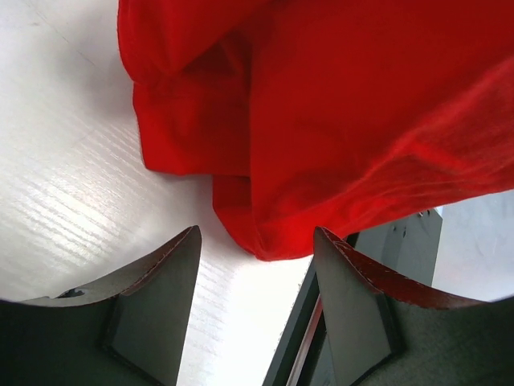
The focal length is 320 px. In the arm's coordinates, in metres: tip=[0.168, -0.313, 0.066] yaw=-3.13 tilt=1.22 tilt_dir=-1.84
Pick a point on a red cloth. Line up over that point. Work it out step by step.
Red cloth: at (347, 117)
Spot straight below the gripper: (197, 244)
Offset right in the image ≈ 0.000 m
Offset up in the image ≈ 0.037 m
Image right, in the arm's axes = (cos(yaw), sin(yaw)) = (cos(-3.13), sin(-3.13)) = (-1.000, -0.012)
Image up, in the arm's axes = (-sin(yaw), cos(yaw)) = (0.012, -1.000)
Move = offset right * image right + offset up * image up = 0.000 * (-1.000, -0.012) + 0.037 * (0.012, -1.000) = (0.000, -0.037) m
Goal = tip + move = (0.168, -0.313) + (0.000, -0.037) = (0.168, -0.350) m
Distance to move = sqrt(0.000^2 + (-0.037)^2) = 0.037 m
Lined up before moving (within 0.02 m)? 0.037 >= 0.02, so no
